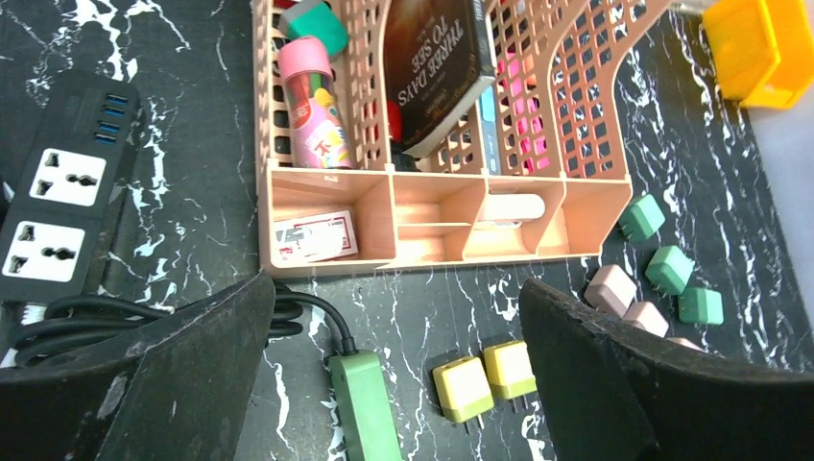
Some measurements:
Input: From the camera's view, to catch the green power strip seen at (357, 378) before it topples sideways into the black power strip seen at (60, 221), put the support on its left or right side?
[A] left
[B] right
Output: A
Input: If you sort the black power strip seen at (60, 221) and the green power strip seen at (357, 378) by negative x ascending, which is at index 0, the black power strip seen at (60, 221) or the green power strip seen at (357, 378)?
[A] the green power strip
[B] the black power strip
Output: A
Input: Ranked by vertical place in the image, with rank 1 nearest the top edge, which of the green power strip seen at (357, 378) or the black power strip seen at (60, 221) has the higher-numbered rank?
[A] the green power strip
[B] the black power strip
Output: A
